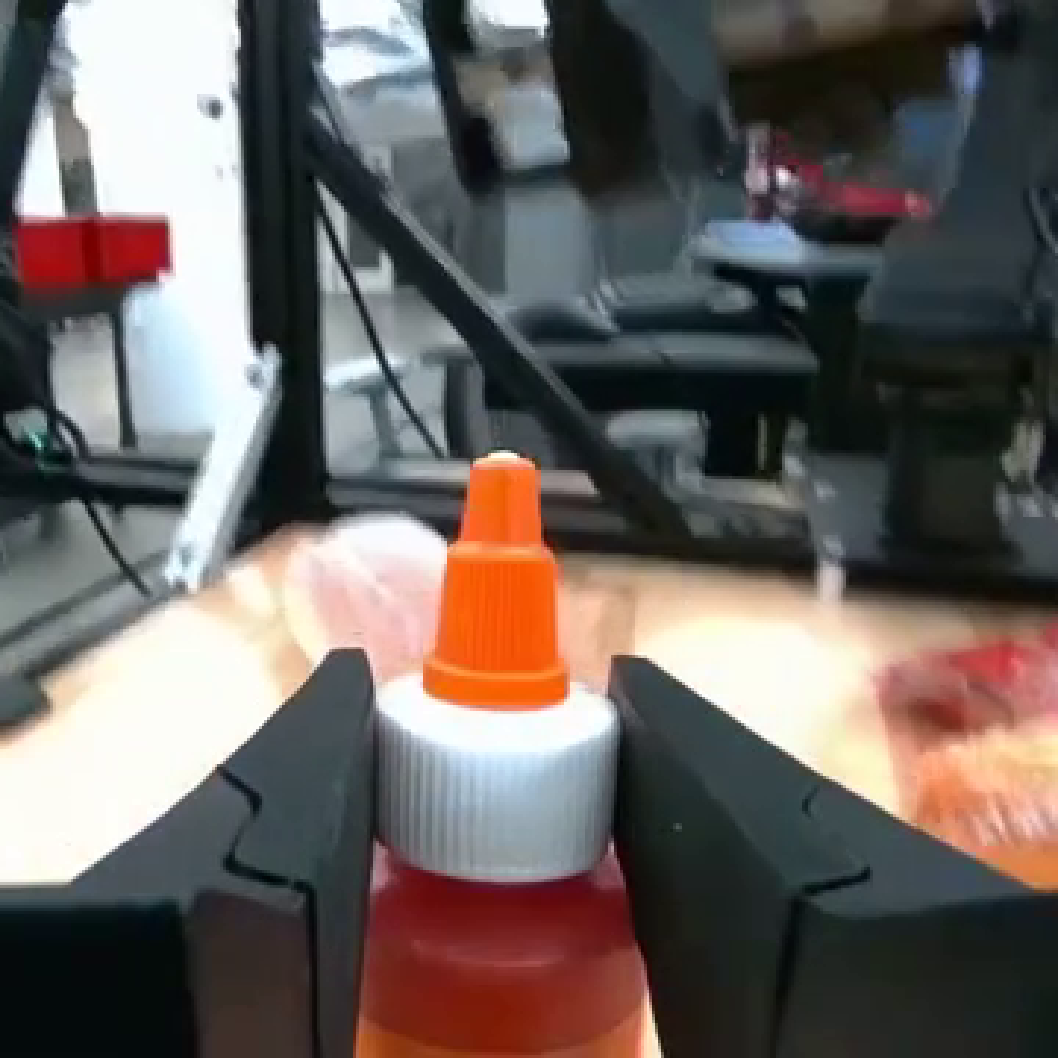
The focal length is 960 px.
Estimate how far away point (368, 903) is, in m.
0.09
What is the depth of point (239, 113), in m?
0.53
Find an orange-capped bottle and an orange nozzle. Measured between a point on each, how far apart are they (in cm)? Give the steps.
Orange-capped bottle: at (501, 980), depth ≈ 8.5 cm
Orange nozzle: at (495, 665), depth ≈ 9.2 cm
Gap across the image ≈ 2.7 cm
Depth gap = 9.2 - 8.5 = 0.7 cm
Total distance = √(gap across the image² + depth gap²) = √(2.7² + 0.7²) = 2.8 cm
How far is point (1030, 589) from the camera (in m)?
0.45
